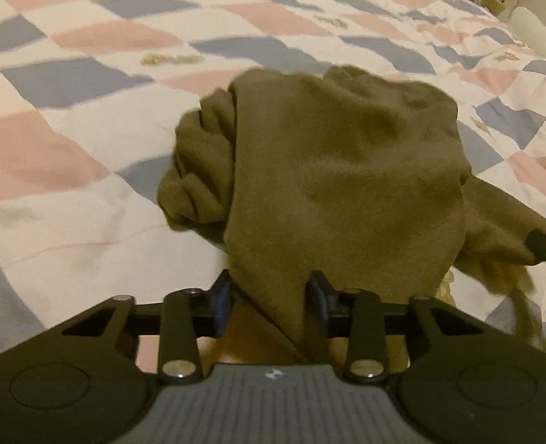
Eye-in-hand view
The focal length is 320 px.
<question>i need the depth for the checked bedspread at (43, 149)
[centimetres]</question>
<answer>22 centimetres</answer>
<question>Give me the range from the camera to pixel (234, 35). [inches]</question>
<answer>16 inches</answer>
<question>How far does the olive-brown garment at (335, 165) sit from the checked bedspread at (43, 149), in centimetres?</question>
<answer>24 centimetres</answer>
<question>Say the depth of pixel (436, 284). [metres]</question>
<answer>0.19 metres</answer>
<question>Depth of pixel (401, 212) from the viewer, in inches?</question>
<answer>8 inches</answer>
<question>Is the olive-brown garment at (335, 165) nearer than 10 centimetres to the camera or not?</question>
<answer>no</answer>
